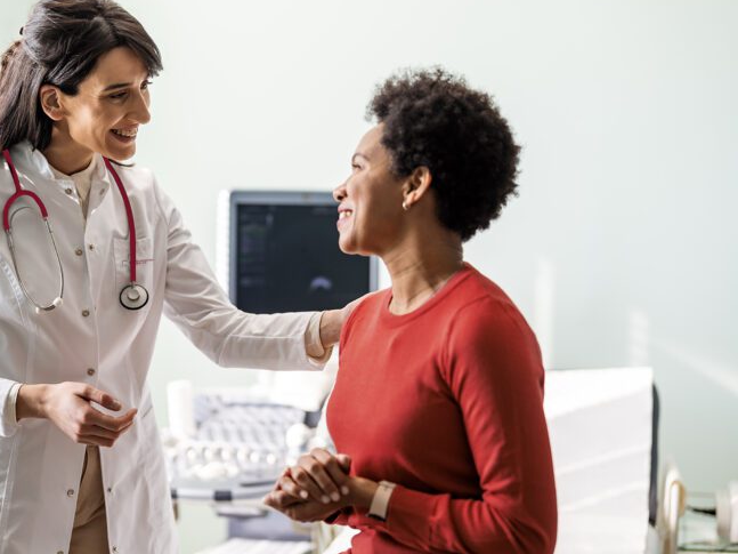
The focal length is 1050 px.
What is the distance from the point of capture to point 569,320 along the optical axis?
2.75m

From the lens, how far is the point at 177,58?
10.1 ft

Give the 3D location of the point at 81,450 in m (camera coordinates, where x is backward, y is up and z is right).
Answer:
(-1.51, -0.25, -0.42)

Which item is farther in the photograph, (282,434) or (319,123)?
(319,123)

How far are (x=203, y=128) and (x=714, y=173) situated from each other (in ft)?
4.65

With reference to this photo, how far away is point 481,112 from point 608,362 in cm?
148

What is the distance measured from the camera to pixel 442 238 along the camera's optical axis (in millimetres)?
1414

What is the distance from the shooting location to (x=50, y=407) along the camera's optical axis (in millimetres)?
1360

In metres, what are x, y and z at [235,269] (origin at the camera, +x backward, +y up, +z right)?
(-2.69, 0.02, -0.34)

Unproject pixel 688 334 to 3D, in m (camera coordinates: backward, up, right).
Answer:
(-2.66, -0.14, 0.80)

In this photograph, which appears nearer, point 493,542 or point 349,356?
point 493,542

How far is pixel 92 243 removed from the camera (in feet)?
5.13

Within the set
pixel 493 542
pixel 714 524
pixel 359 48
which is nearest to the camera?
pixel 493 542

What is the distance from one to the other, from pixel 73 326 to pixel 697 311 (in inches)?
66.5

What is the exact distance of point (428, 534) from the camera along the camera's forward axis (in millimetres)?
1235

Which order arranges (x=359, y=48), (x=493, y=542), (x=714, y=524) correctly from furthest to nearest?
(x=359, y=48) → (x=714, y=524) → (x=493, y=542)

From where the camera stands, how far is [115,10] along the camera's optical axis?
156 centimetres

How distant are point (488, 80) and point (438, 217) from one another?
4.92ft

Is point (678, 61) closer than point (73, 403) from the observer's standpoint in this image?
No

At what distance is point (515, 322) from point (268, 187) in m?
1.85

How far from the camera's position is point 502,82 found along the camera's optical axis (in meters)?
2.81

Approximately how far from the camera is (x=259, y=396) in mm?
2598

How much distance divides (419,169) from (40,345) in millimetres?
602
